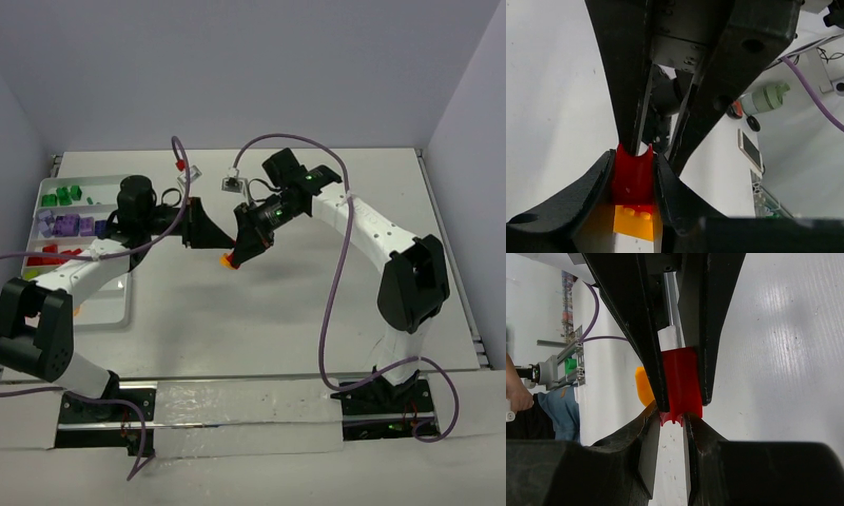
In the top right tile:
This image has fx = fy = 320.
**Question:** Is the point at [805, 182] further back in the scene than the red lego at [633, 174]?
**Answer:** yes

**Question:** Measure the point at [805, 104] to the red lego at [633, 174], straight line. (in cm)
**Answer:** They're about 119.5 cm apart.

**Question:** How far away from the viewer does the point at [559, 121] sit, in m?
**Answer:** Estimated at 0.410 m.

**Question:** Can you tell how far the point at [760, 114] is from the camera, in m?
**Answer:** It's roughly 1.236 m from the lens.

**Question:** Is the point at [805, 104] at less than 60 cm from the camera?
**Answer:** no

